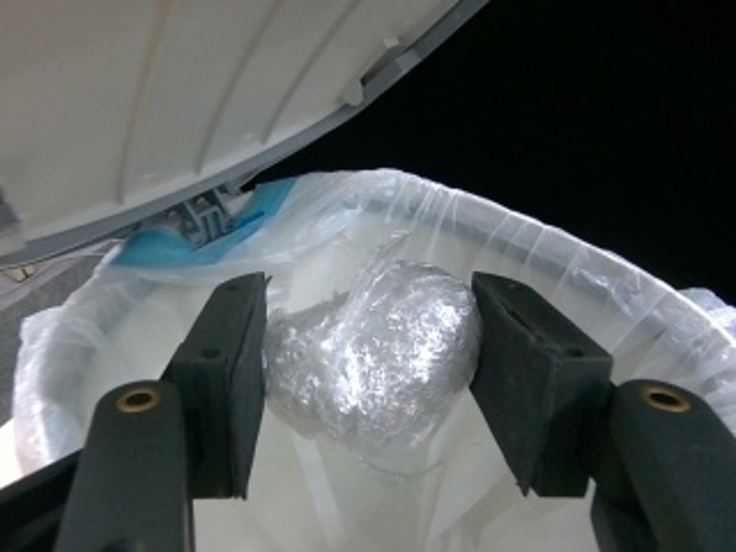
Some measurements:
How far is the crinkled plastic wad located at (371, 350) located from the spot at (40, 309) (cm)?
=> 166
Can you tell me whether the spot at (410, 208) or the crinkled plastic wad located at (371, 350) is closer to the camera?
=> crinkled plastic wad located at (371, 350)
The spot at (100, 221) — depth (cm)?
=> 17
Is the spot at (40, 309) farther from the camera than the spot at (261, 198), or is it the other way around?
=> spot at (40, 309)
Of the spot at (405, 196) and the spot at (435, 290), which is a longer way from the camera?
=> spot at (405, 196)
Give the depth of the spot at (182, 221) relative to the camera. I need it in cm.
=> 20
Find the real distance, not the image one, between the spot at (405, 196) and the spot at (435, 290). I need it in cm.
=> 15
